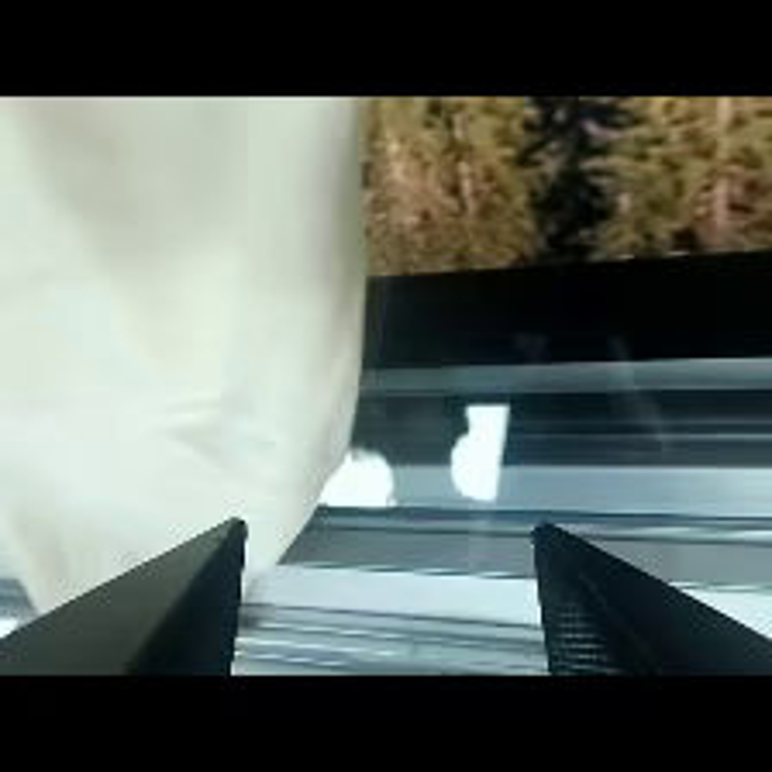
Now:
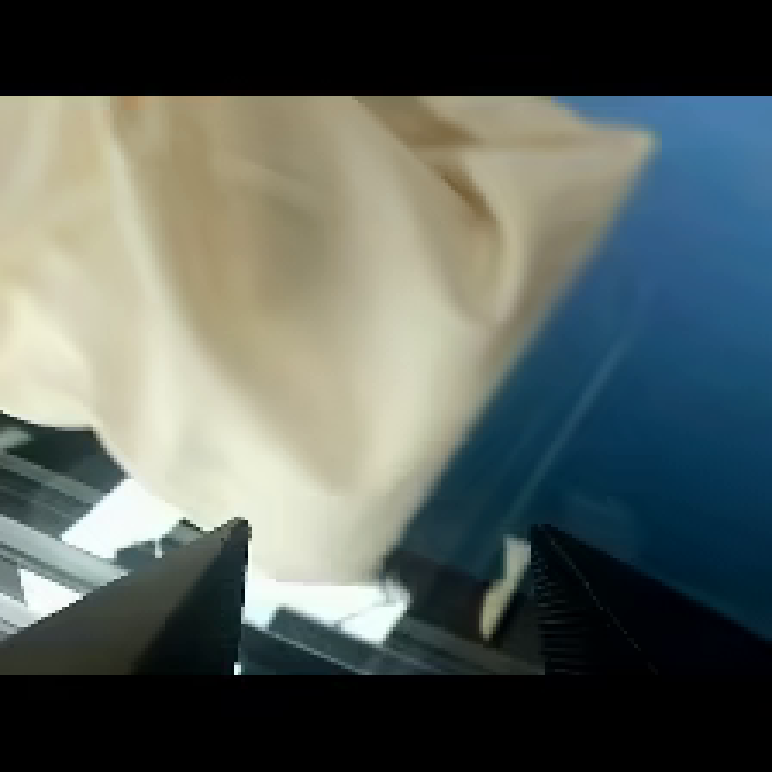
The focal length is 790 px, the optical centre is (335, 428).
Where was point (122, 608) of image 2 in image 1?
on the gripper
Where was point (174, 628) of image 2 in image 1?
on the gripper
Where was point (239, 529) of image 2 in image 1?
on the gripper
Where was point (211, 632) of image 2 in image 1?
on the gripper
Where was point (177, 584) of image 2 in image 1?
on the gripper
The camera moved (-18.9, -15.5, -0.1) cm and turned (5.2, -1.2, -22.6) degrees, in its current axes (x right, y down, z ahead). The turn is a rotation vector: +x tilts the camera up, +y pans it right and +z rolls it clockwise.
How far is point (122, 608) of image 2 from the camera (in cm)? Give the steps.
Match in image 1: it moves with the camera, so can't triangulate
Estimated depth ≈ 12.0 cm
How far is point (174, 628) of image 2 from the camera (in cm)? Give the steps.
Match in image 1: it moves with the camera, so can't triangulate
Estimated depth ≈ 12.6 cm
